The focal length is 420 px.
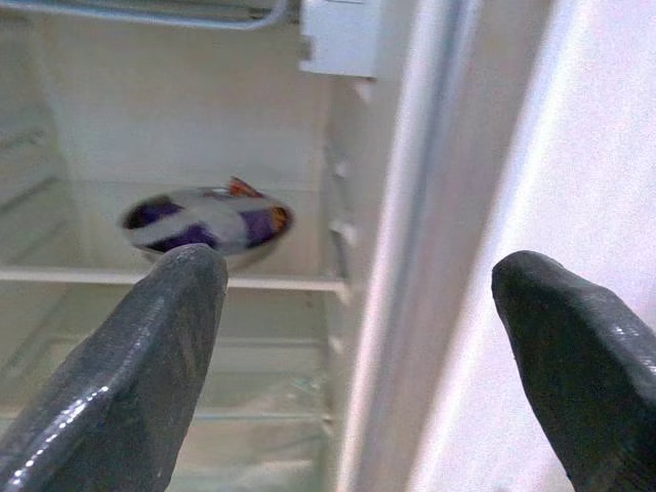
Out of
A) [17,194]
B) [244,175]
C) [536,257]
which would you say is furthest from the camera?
[244,175]

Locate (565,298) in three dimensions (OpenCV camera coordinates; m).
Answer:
(0.043, 0.010, 0.074)

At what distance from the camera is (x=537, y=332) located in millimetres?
83

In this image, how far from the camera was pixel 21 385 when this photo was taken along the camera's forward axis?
18.33 inches

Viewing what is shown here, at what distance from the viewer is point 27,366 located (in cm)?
47.6

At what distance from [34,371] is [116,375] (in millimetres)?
543

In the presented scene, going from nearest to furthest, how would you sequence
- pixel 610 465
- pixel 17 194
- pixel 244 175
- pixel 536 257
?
pixel 610 465 → pixel 536 257 → pixel 17 194 → pixel 244 175

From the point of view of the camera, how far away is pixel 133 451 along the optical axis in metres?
0.061

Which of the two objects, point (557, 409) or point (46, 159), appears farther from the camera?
point (46, 159)

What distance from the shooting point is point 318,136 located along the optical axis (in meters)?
0.553

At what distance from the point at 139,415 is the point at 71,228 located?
0.573 m

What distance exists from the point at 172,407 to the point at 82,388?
0.018m

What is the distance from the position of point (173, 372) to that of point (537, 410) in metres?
0.072

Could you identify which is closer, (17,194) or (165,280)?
(165,280)

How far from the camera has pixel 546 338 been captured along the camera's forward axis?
0.080 metres

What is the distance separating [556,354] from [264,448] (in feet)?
1.590

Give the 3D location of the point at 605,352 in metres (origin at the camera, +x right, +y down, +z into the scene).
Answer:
(0.043, 0.017, 0.064)

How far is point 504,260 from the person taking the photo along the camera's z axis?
99mm

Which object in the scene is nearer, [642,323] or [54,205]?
[642,323]

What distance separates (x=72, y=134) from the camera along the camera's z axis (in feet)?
1.764

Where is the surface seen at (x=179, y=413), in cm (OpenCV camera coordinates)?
(-2.6, 3.0, 7.4)

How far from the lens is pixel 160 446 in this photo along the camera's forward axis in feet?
0.223

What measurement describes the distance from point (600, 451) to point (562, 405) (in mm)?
10
